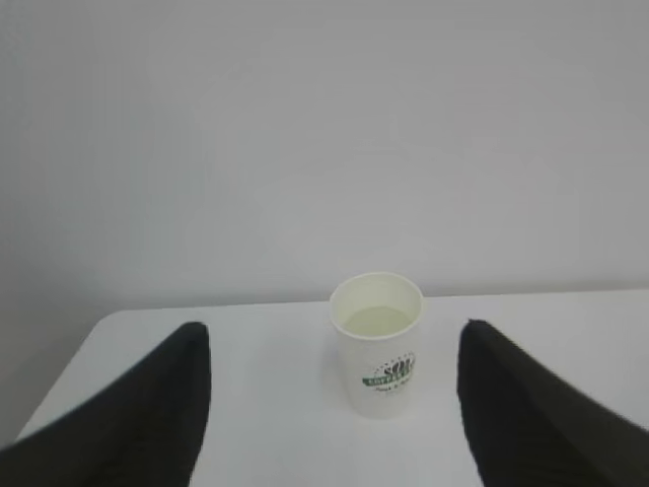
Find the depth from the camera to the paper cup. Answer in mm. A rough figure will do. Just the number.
374
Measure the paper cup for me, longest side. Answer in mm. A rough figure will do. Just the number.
128
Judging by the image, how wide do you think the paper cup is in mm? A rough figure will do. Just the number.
62
